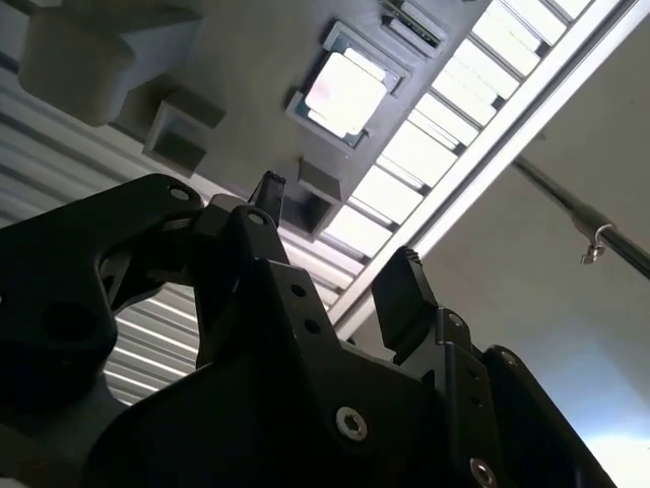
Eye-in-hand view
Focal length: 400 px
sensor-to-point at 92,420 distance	60 mm
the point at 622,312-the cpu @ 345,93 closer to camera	the cpu @ 345,93
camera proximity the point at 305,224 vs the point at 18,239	the point at 18,239
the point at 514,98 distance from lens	279 mm
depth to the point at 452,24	247 mm
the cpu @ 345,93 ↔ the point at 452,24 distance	77 mm
